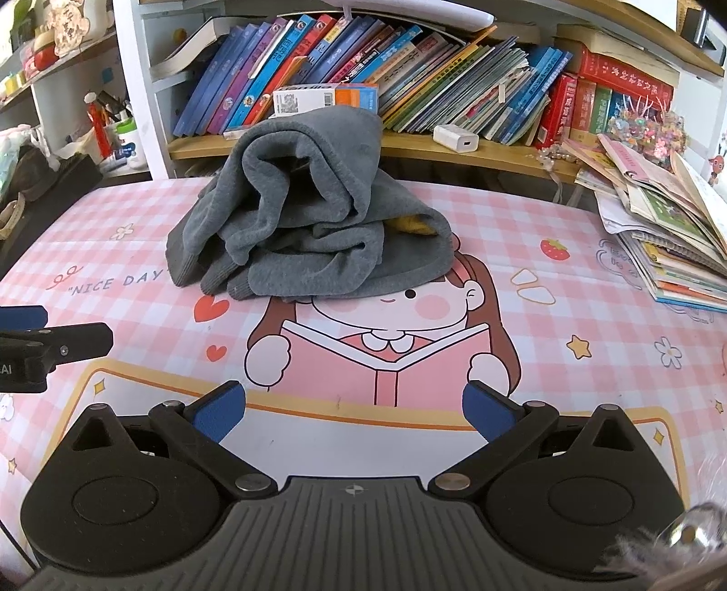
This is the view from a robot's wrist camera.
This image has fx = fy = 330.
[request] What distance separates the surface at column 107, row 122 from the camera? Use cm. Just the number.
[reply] 58
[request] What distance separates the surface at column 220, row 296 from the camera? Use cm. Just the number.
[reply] 29
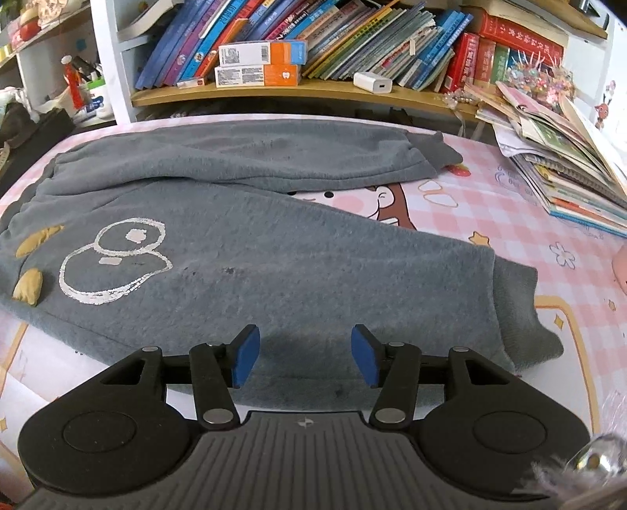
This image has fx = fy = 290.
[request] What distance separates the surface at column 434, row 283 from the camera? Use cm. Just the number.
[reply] 20
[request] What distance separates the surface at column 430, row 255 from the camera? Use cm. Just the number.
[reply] 21
